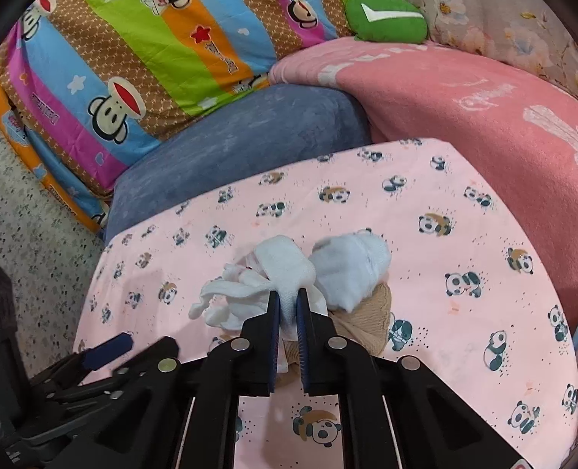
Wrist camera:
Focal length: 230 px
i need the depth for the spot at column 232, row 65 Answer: About 24.6 in
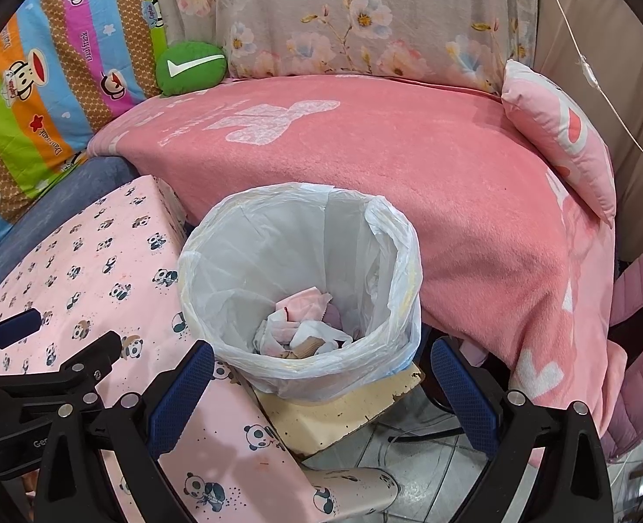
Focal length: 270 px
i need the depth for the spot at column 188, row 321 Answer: About 8.4 in
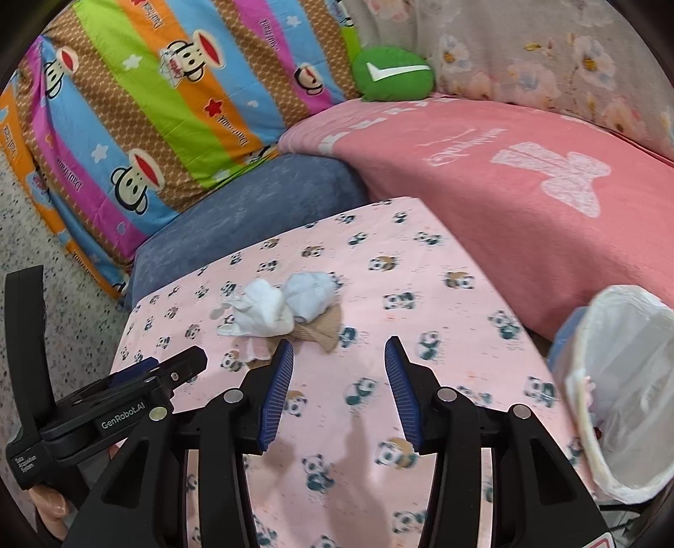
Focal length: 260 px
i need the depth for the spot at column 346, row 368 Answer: About 9.9 in
